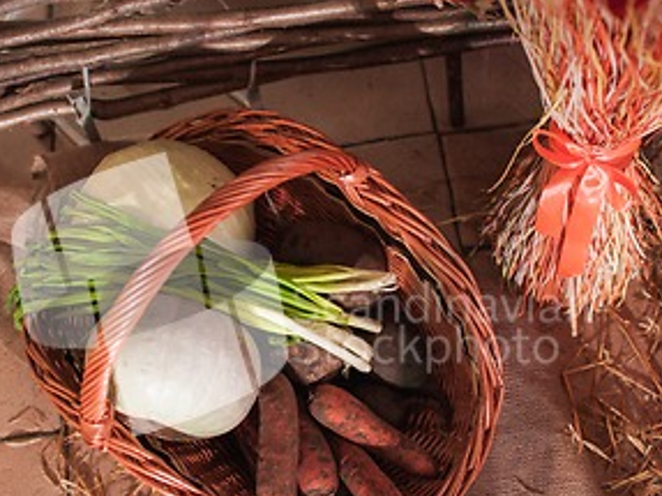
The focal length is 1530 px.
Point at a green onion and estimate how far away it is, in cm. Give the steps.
Location: (204, 280)
Opposite edges: (24, 252), (379, 326)
Apparent size = sqrt((379 - 24)^2 + (326 - 252)^2) = 363 px
Physical size ≈ 36.7 cm
Depth = focal length * physical size / apparent size = 1530 * 36.7 / 363 = 154.7 cm
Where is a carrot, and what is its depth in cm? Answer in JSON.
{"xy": [277, 453], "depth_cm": 151.6}
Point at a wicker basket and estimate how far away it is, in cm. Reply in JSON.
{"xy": [416, 273], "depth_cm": 162.4}
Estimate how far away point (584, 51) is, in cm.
133.3
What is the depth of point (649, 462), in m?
1.654
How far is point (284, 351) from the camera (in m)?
1.570
